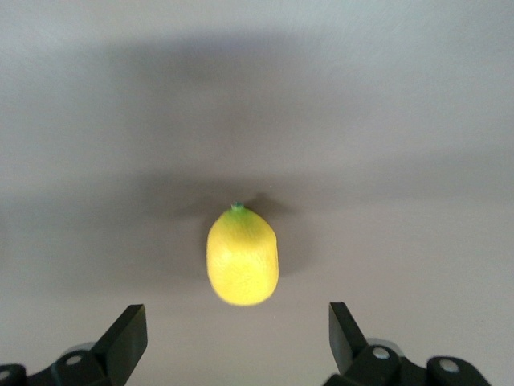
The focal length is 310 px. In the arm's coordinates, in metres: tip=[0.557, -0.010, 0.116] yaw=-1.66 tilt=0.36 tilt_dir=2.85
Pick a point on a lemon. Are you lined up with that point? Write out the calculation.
Lemon: pixel (242, 240)
Where the gripper would land: (256, 197)
Offset right in the picture ≈ -0.007 m
Offset up in the picture ≈ -0.013 m
Picture right, in the arm's axes = (cos(yaw), sin(yaw)) = (cos(-1.66), sin(-1.66)) = (-0.089, -0.996)
Picture up, in the arm's axes = (-sin(yaw), cos(yaw)) = (0.996, -0.089)
Move = offset right × picture right + offset up × picture up = -0.007 × (-0.089, -0.996) + (-0.013) × (0.996, -0.089) = (-0.012, 0.008) m
Goal = tip + move = (0.557, -0.010) + (-0.012, 0.008) = (0.545, -0.002) m
Length of the move = √((-0.012)² + 0.008²) = 0.014 m
Lined up (within 0.02 m)? 0.014 < 0.02, so yes
